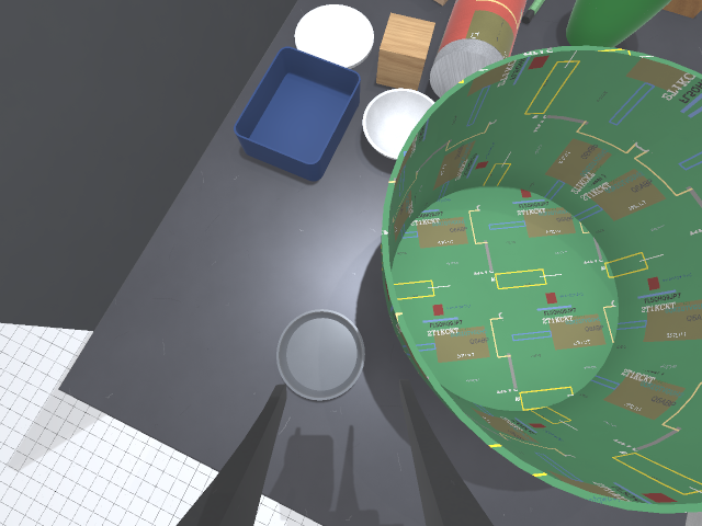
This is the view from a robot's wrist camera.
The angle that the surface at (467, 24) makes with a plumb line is 63 degrees.
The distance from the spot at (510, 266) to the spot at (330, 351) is 7.2 inches.
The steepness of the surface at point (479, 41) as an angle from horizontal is 1 degree.
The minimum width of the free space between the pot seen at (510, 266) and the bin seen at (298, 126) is 3.6 inches.
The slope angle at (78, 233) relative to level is 90 degrees.
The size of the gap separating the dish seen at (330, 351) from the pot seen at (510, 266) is 1.1 inches.
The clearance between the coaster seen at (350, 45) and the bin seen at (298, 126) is 0.5 inches.
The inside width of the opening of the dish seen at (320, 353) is 2.8 inches.
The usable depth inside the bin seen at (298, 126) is 1.2 inches.
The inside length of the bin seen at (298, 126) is 4.2 inches.
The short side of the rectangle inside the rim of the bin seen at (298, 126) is 3.4 inches.
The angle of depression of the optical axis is 76 degrees.
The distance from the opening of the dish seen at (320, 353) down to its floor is 0.5 inches.
